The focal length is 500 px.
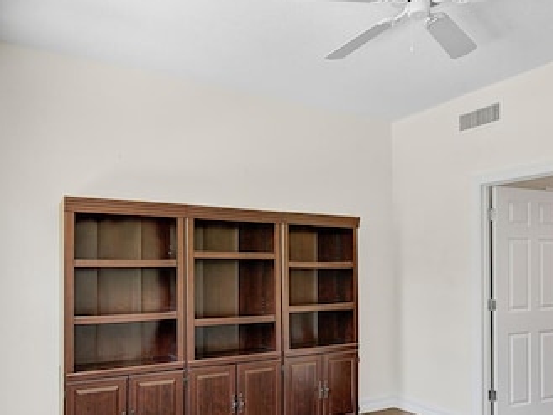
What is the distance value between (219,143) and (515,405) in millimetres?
3226

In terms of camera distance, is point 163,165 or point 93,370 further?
point 163,165

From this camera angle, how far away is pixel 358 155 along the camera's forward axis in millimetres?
4735

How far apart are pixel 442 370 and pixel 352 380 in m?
0.86

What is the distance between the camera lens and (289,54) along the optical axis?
3.47 meters

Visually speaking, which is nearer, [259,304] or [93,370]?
[93,370]

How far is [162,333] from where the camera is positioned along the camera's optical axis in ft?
11.6

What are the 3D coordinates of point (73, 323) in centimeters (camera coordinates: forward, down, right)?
(299, 71, -122)

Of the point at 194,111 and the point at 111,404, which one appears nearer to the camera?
the point at 111,404

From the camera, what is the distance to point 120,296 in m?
3.46

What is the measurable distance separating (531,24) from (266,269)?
2.37 metres

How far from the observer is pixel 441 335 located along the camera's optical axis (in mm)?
4181

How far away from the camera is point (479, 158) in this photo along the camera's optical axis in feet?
13.1

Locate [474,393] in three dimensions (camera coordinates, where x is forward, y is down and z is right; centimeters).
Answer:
(378, 151, 161)

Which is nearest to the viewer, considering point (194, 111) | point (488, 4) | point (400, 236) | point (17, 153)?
point (488, 4)

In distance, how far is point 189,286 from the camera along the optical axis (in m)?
3.33

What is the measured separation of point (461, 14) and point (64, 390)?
3.19 meters

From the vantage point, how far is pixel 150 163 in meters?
3.75

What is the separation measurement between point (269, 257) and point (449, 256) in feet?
5.28

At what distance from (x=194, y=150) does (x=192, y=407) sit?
1.91 meters

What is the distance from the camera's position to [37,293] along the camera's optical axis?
128 inches

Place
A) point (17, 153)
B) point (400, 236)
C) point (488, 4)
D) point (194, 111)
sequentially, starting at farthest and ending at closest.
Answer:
point (400, 236) > point (194, 111) > point (17, 153) > point (488, 4)

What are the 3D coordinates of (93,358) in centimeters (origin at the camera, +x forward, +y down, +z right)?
(331, 103, -123)
